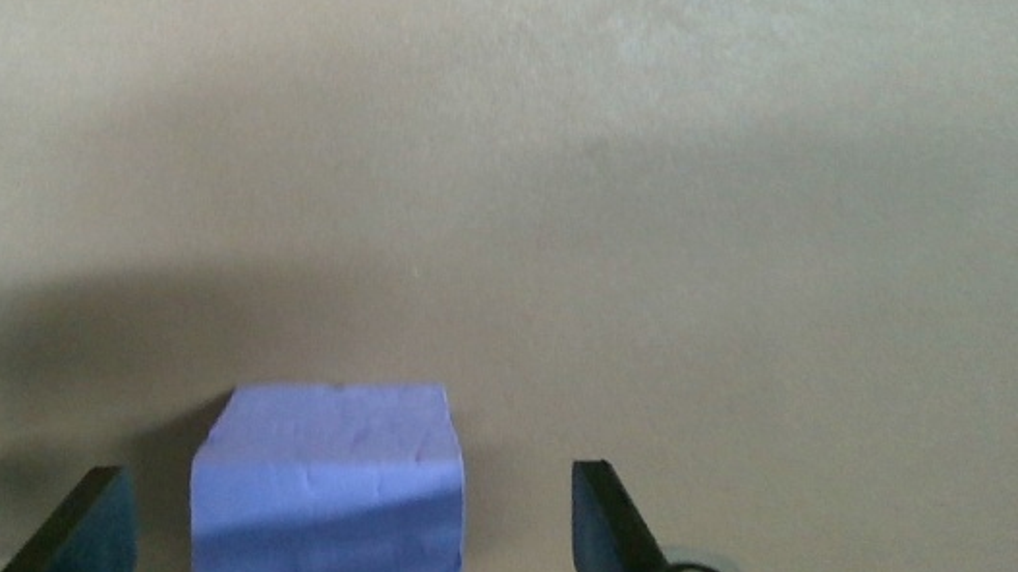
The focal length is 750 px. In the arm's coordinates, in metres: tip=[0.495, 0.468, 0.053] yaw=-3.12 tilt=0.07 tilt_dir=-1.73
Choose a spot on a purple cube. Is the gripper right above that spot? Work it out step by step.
Purple cube: at (327, 526)
Spot straight below the gripper: (354, 472)
Error right in the image ≈ -0.005 m
Error up in the image ≈ -0.010 m
Image right, in the arm's axes = (cos(yaw), sin(yaw)) = (cos(-3.12), sin(-3.12)) = (-1.000, -0.022)
Image up, in the arm's axes = (-sin(yaw), cos(yaw)) = (0.022, -1.000)
Move = error right * image right + error up * image up = -0.005 * (-1.000, -0.022) + (-0.010) * (0.022, -1.000) = (0.005, 0.010) m
Goal = tip + move = (0.495, 0.468) + (0.005, 0.010) = (0.500, 0.478) m
Distance to move = sqrt(0.005^2 + 0.010^2) = 0.011 m
Lined up (within 0.02 m)? 0.011 < 0.02, so yes
